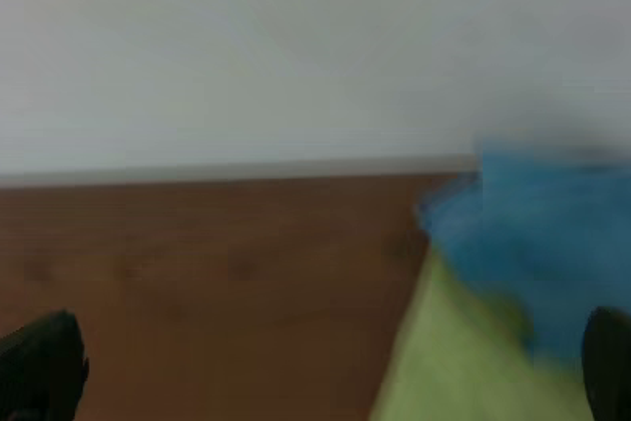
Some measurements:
Ignoring sideways offset, the cloth seen at 576,238 is ahead of the fingertips along the gripper's axis by 8.9 inches.
The left-right offset of the cloth seen at 576,238 with respect to the end effector is 6.7 inches right.
